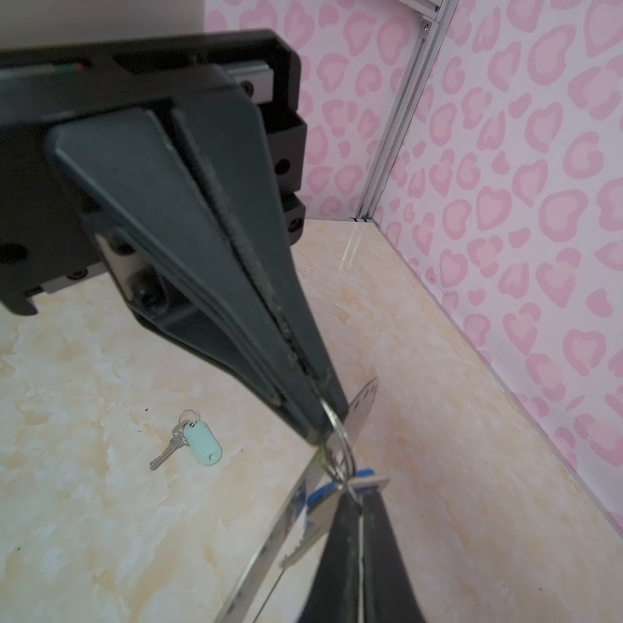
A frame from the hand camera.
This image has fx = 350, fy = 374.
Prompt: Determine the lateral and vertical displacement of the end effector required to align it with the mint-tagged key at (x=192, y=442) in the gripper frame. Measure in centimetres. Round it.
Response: Left by 17 centimetres / down by 18 centimetres

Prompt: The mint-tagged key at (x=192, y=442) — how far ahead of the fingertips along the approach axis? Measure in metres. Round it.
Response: 0.20 metres

